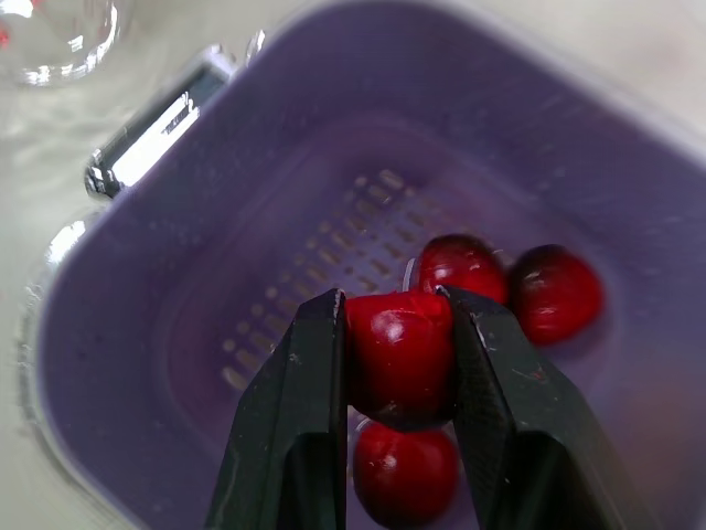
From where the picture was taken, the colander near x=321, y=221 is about 16.7 cm away.
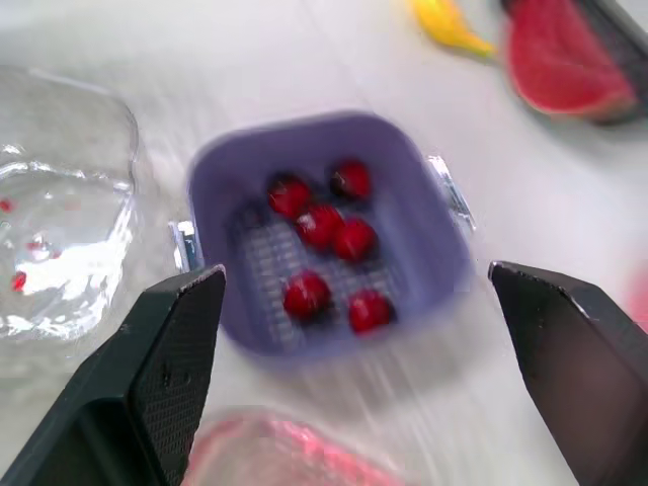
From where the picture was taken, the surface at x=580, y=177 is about 32.9 cm away.
